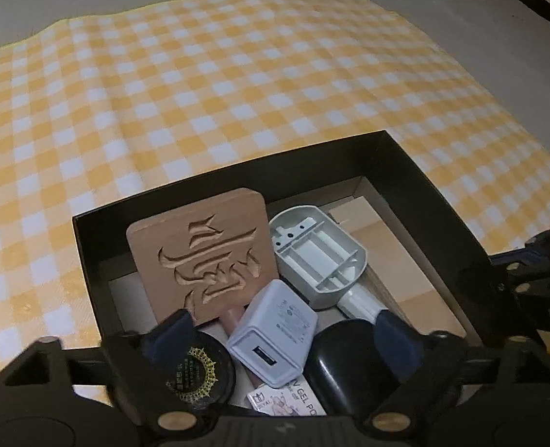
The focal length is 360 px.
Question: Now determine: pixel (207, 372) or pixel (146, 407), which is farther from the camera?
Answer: pixel (207, 372)

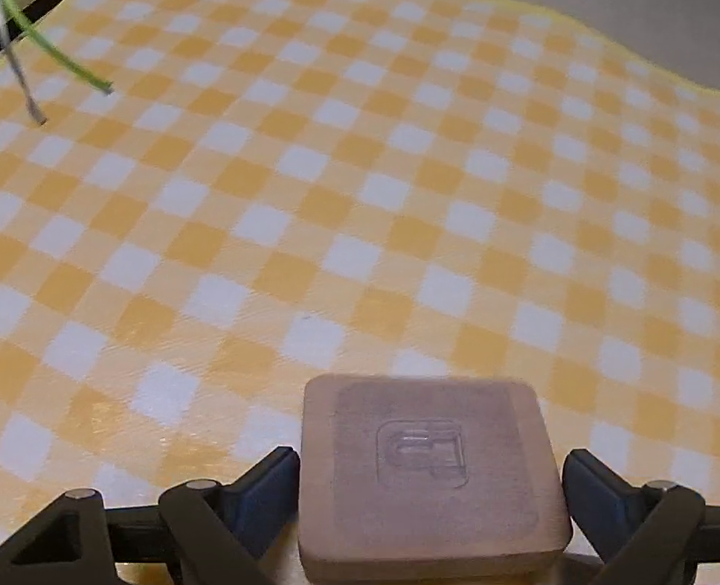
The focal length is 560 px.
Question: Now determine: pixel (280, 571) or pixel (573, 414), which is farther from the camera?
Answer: pixel (573, 414)

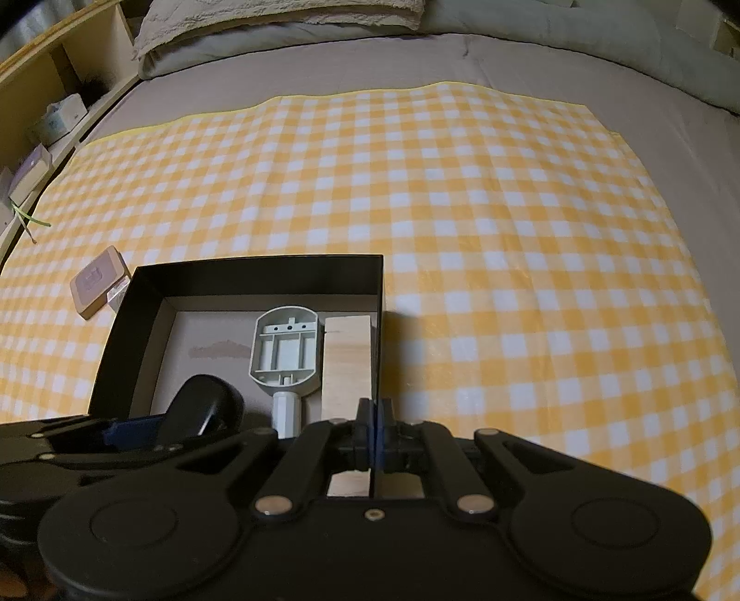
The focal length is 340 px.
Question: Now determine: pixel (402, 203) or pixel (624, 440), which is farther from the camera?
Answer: pixel (402, 203)

